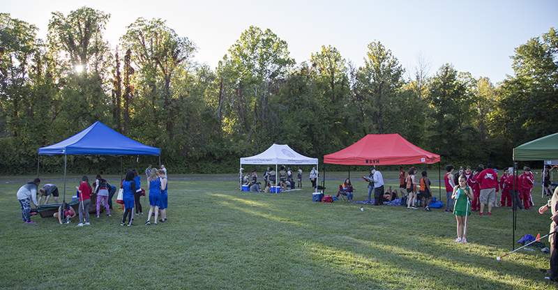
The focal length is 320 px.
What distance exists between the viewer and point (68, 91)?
31.5 meters

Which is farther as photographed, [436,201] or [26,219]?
[436,201]

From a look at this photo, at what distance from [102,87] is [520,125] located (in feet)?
161

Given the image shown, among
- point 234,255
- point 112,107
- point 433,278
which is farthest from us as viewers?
point 112,107

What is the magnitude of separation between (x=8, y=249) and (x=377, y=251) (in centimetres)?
759

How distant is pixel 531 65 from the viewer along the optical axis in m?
39.7

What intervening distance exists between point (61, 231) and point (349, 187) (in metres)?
10.6

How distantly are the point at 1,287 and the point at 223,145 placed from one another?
109ft

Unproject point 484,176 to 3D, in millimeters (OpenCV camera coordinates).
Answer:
(7055, 1066, 10992)

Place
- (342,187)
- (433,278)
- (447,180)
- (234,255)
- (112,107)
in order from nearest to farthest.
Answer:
1. (433,278)
2. (234,255)
3. (447,180)
4. (342,187)
5. (112,107)

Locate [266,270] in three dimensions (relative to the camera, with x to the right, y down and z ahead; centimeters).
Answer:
(-21, 211, 540)

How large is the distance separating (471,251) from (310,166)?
104 ft

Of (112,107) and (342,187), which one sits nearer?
(342,187)

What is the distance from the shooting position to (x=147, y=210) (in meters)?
11.6

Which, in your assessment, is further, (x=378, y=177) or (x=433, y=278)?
(x=378, y=177)

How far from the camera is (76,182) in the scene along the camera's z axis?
2327 centimetres

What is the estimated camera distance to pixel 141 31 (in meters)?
35.2

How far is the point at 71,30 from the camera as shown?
108 feet

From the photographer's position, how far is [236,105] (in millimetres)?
38844

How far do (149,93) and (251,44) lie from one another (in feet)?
43.8

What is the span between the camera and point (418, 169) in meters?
39.8

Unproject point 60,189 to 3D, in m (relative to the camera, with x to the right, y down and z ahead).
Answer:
(-13.11, 2.66, 19.19)

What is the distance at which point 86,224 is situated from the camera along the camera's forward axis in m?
9.04
